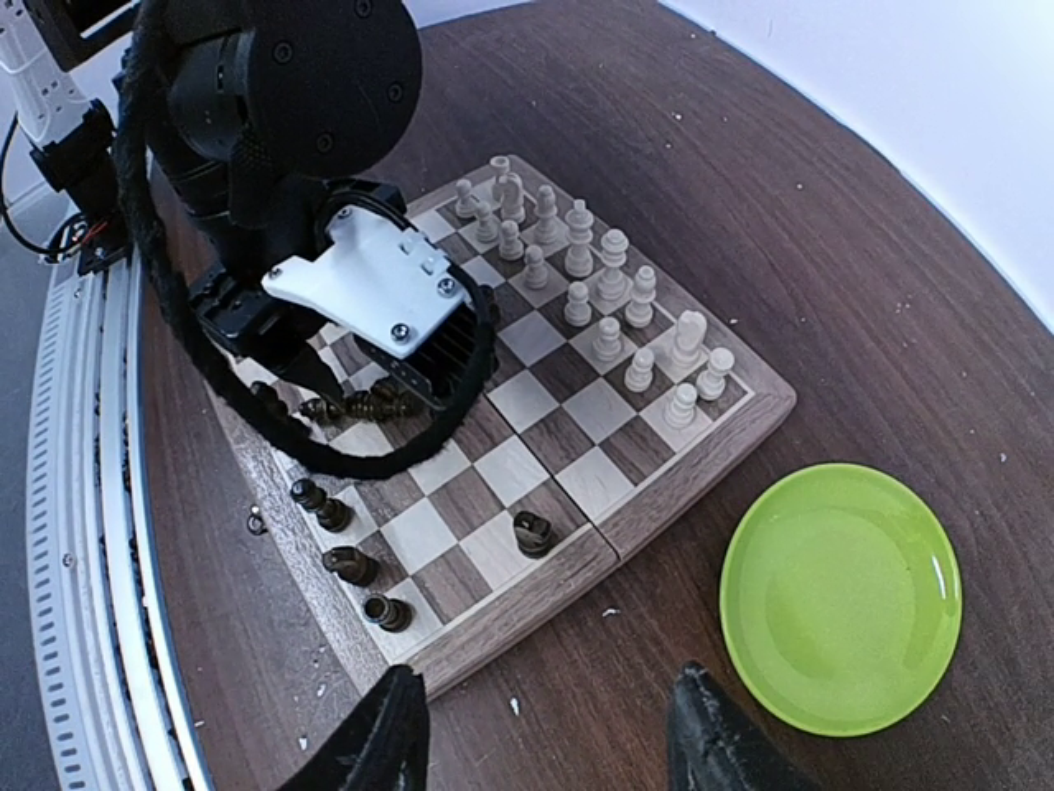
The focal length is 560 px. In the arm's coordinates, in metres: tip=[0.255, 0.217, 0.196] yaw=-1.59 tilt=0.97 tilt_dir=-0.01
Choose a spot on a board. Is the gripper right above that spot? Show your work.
Board: pixel (544, 585)
Where the gripper would land: (550, 700)
Error right in the image ≈ -0.002 m
Error up in the image ≈ 0.055 m
Image right, in the arm's axes = (cos(yaw), sin(yaw)) = (cos(-1.59), sin(-1.59)) = (-0.019, -1.000)
Image up, in the arm's axes = (-sin(yaw), cos(yaw)) = (1.000, -0.019)
Move = error right × image right + error up × image up = -0.002 × (-0.019, -1.000) + 0.055 × (1.000, -0.019) = (0.055, 0.001) m
Target = tip + move = (0.255, 0.217) + (0.055, 0.001) = (0.310, 0.218) m
Distance to move = √(0.055² + 0.001²) = 0.055 m
Lined up (within 0.02 m)? 0.055 ≥ 0.02, so no
